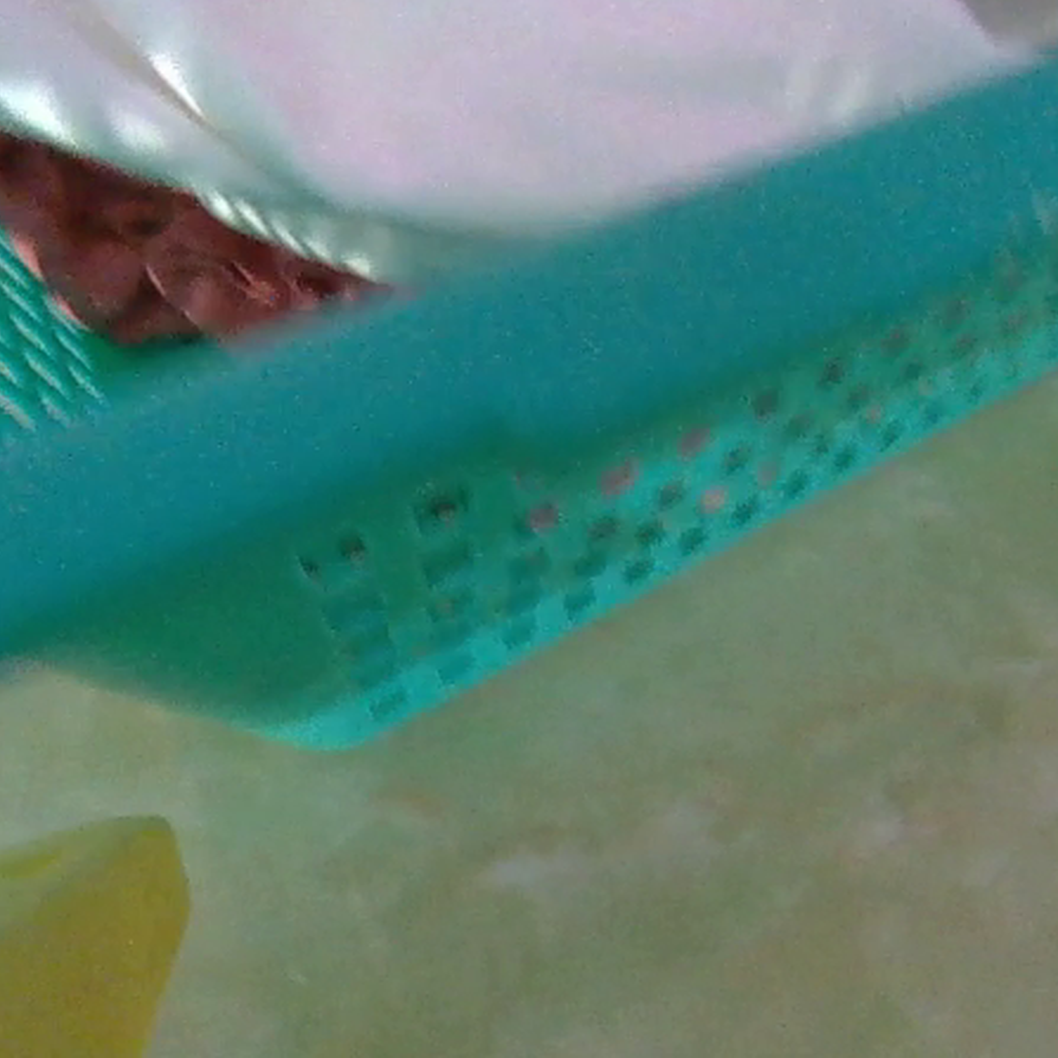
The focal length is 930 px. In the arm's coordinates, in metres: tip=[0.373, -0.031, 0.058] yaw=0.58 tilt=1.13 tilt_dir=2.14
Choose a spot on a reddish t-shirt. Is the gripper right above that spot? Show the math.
Reddish t-shirt: pixel (131, 266)
Where the gripper would land: (637, 964)
Error right in the image ≈ -0.098 m
Error up in the image ≈ 0.120 m
Image right, in the arm's axes = (cos(yaw), sin(yaw)) = (cos(0.58), sin(0.58)) = (0.836, 0.548)
Image up, in the arm's axes = (-sin(yaw), cos(yaw)) = (-0.548, 0.836)
Move = error right × image right + error up × image up = -0.098 × (0.836, 0.548) + 0.120 × (-0.548, 0.836) = (-0.148, 0.047) m
Goal = tip + move = (0.373, -0.031) + (-0.148, 0.047) = (0.225, 0.016) m
Distance to move = √((-0.148)² + 0.047²) = 0.155 m
Lined up (within 0.02 m)? 0.155 ≥ 0.02, so no
